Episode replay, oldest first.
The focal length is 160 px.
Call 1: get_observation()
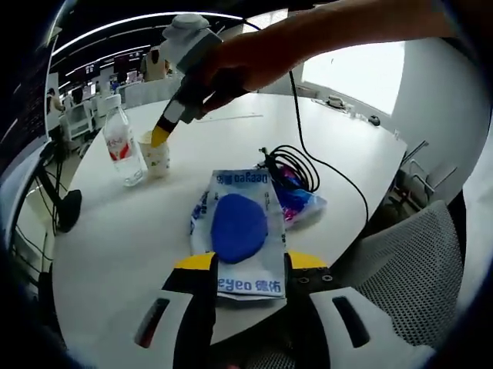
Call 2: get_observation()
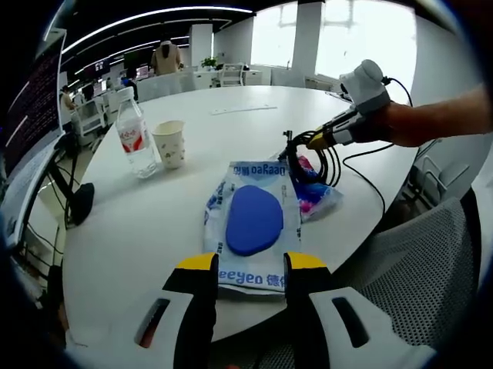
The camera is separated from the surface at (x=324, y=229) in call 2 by 21 centimeters.
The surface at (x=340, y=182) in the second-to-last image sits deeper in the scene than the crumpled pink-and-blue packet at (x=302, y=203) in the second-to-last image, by 10 centimeters.
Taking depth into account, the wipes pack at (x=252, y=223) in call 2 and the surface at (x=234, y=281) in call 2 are 8 centimeters apart.
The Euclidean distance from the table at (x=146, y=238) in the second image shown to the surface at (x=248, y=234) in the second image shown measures 14 centimeters.
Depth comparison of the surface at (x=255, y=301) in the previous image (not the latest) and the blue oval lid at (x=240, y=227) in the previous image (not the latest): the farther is the blue oval lid at (x=240, y=227) in the previous image (not the latest).
